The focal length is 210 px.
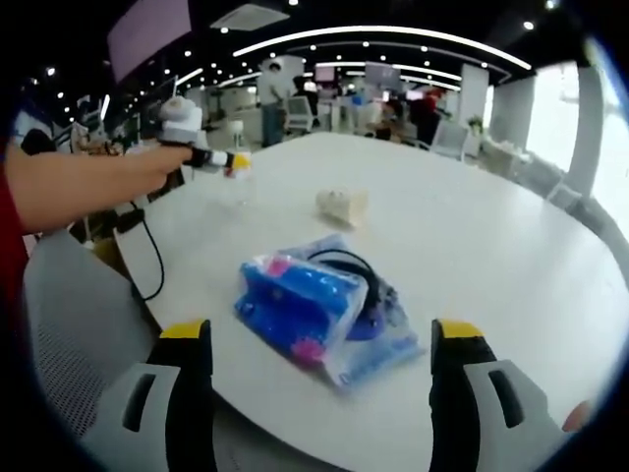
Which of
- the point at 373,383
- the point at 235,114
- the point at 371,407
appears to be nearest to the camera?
the point at 371,407

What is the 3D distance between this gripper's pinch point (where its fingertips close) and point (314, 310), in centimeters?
6.8

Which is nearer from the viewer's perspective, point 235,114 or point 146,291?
point 146,291

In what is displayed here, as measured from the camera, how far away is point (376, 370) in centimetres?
16.0

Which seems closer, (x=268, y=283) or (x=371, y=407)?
(x=371, y=407)

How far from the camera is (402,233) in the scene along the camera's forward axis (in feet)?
1.208

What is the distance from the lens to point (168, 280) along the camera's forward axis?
268 millimetres

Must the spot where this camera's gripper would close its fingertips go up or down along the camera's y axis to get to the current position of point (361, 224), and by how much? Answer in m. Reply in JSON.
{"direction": "up", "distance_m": 0.070}

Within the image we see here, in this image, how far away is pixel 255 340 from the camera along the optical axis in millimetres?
207

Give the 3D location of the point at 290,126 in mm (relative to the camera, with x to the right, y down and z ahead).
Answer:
(-423, -1600, 2853)

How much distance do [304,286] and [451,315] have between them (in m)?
0.202

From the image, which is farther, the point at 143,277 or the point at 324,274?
the point at 143,277

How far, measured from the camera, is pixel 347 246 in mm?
341

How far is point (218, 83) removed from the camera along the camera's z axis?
399.9 centimetres

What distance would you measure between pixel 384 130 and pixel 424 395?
2.742 metres

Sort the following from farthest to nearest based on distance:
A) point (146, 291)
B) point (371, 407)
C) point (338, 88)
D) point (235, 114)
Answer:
point (235, 114), point (338, 88), point (146, 291), point (371, 407)

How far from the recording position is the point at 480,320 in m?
0.208

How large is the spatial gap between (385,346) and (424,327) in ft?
0.221

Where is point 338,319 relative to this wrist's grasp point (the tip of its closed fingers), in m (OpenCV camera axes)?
(0.007, 0.024, 0.052)

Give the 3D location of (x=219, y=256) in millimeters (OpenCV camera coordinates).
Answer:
(-164, 40, 319)

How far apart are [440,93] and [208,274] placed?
600.6 cm

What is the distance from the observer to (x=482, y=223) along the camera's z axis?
0.399 metres

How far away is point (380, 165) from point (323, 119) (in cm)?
318.0

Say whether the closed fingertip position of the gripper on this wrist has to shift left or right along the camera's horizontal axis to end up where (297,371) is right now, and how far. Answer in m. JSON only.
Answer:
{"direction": "left", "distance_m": 0.033}

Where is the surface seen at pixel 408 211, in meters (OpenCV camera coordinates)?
(0.199, -0.045, 0.431)

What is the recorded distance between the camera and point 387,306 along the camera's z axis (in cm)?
23.1

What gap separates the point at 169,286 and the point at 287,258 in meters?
0.199
